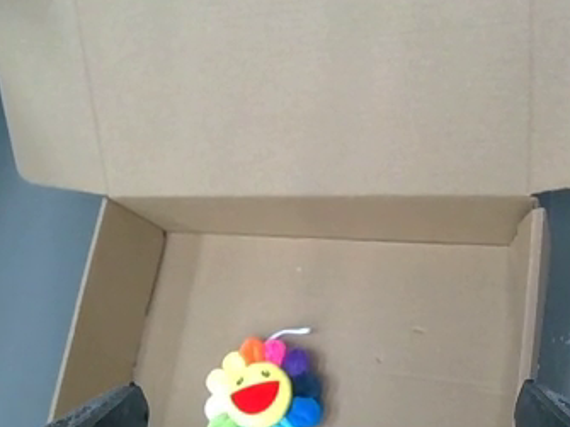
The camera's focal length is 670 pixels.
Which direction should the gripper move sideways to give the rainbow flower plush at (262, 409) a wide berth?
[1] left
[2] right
[2]

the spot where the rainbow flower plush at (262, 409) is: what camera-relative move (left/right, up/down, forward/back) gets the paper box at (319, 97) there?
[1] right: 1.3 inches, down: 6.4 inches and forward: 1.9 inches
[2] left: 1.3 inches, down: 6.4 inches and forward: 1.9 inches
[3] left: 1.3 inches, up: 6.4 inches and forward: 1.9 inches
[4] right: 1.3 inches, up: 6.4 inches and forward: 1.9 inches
[2]

